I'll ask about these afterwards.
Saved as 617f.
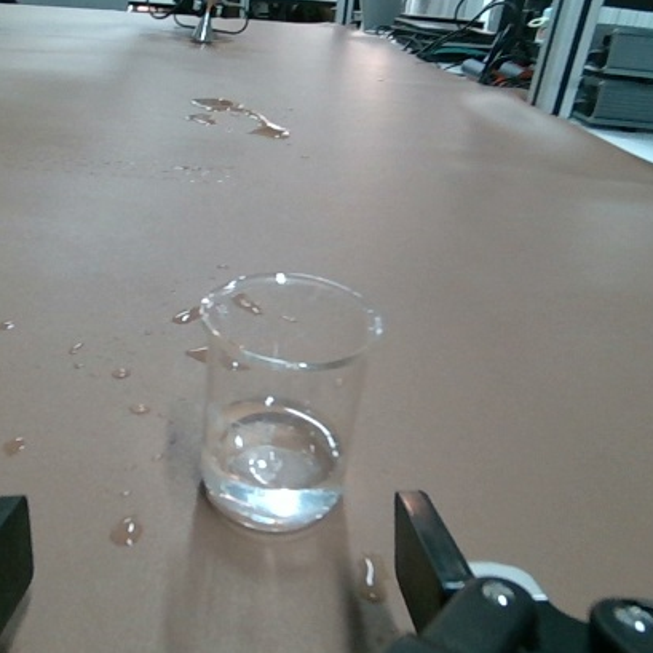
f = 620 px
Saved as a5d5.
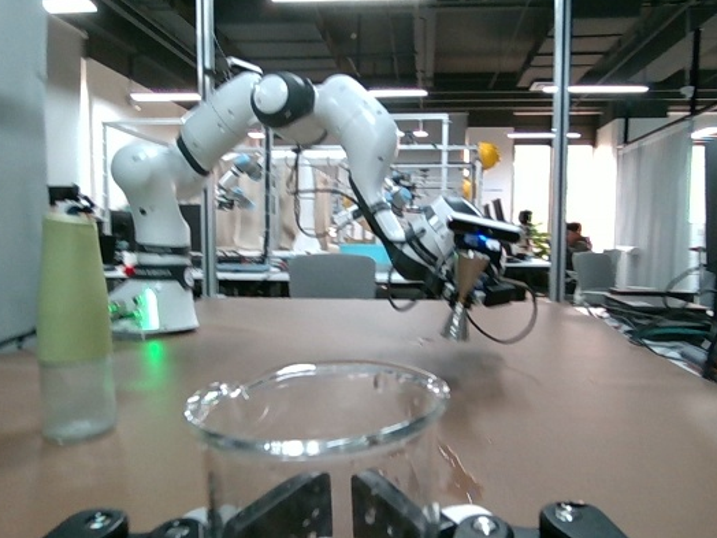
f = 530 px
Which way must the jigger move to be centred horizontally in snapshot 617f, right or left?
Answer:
right
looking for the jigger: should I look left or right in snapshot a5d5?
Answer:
right
